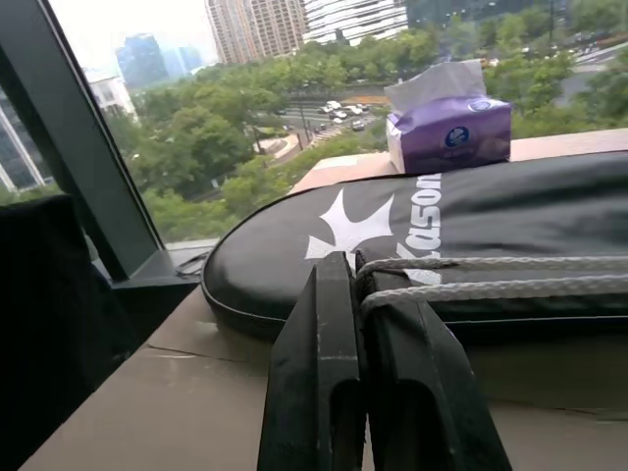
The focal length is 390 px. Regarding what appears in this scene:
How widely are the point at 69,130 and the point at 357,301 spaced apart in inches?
40.22

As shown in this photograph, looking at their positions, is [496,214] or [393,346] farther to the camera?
[496,214]

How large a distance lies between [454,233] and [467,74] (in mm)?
261

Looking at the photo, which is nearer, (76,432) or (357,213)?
(76,432)

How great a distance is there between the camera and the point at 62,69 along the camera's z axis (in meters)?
0.894

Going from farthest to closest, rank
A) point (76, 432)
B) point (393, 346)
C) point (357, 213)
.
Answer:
point (357, 213) → point (76, 432) → point (393, 346)

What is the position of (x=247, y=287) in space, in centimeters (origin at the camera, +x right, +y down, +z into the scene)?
(-4.4, 3.3, 25.5)

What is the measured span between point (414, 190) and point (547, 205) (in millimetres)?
103

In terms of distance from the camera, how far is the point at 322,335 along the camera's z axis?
65mm

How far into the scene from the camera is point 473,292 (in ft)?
0.246

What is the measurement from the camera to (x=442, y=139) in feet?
1.350

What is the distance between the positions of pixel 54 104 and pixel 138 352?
837mm

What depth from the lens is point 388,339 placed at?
0.064 meters

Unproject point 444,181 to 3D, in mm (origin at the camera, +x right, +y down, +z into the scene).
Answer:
(112, -50, 333)

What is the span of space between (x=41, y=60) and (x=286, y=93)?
54.5 cm

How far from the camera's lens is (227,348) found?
0.813 feet

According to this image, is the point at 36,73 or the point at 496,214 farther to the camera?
the point at 36,73

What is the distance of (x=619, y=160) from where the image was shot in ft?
0.867

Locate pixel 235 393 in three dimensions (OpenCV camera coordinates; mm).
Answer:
(-45, 87, 215)

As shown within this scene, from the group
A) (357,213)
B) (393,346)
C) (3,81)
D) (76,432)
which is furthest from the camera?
(3,81)

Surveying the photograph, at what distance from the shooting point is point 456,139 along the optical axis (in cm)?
41.0

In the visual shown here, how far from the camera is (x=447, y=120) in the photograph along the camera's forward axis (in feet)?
1.318

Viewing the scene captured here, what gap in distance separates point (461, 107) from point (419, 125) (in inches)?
1.93
